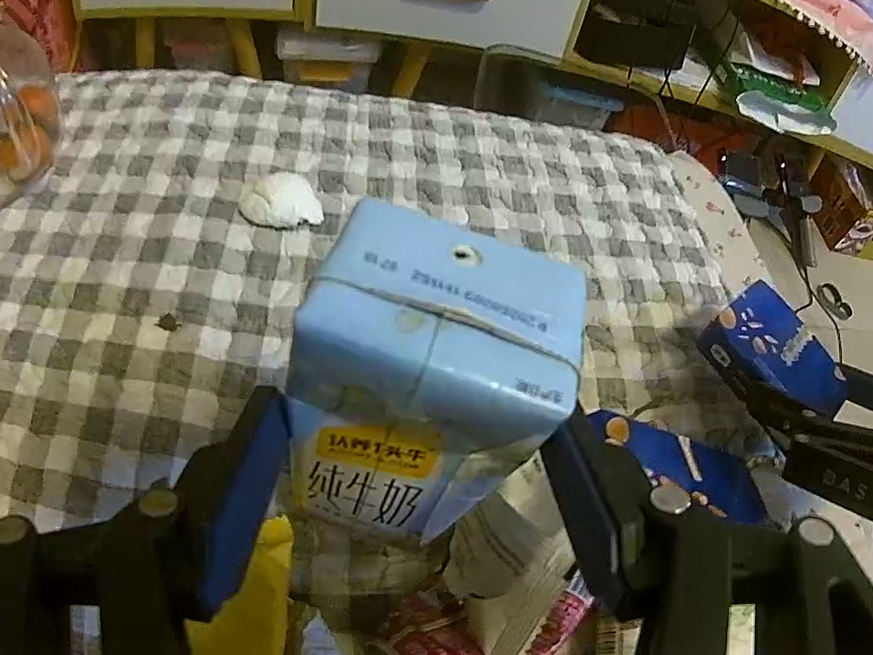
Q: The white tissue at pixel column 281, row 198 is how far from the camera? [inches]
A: Maybe 11.0 in.
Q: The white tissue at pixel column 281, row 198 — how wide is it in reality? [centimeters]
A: Somewhere near 3.0 cm.
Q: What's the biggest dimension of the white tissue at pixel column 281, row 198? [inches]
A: I'd say 1.8 in.
